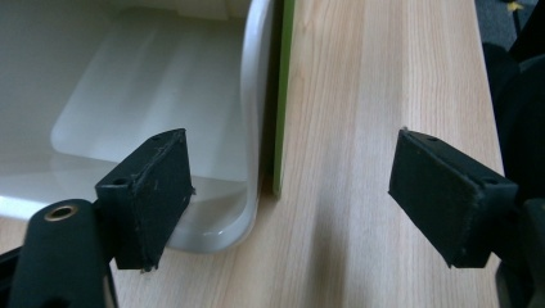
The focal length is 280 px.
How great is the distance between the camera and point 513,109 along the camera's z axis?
208 millimetres

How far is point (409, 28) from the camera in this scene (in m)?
0.21

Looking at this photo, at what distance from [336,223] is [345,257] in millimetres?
17

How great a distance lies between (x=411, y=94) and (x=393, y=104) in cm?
1.5

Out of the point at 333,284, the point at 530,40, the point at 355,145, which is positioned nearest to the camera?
the point at 333,284

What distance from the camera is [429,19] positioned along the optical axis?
210 millimetres

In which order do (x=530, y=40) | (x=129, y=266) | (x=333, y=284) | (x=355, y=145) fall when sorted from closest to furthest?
(x=129, y=266)
(x=333, y=284)
(x=355, y=145)
(x=530, y=40)

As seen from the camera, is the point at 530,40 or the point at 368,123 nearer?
the point at 368,123

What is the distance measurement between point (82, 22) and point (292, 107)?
0.16 meters

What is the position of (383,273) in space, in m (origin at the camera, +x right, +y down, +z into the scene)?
(0.055, 0.059, 0.138)

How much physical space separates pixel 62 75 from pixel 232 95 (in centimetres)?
10.9

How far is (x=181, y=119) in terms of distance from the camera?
175 mm

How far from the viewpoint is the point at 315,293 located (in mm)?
135

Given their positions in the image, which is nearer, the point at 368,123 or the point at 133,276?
the point at 133,276

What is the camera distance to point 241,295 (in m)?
0.13

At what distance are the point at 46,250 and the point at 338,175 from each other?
0.437 feet

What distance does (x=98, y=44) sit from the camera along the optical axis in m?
0.20

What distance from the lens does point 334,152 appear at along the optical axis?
16.5cm

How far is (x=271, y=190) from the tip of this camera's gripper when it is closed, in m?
0.05

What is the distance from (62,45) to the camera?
17.7 cm

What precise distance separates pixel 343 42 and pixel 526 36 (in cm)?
32.5

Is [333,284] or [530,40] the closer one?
[333,284]

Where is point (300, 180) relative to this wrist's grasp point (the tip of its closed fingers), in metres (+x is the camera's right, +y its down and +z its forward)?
(0.006, 0.013, 0.047)

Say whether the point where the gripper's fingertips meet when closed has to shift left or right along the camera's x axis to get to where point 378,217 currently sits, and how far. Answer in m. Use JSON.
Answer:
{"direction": "right", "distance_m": 0.047}

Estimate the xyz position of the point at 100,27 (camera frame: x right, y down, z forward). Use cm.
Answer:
(-12.6, -9.3, 20.2)

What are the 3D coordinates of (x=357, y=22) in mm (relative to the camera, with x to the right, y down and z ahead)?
(64, -100, 210)

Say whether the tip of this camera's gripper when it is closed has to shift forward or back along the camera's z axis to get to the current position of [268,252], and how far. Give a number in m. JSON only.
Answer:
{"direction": "forward", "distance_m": 0.031}
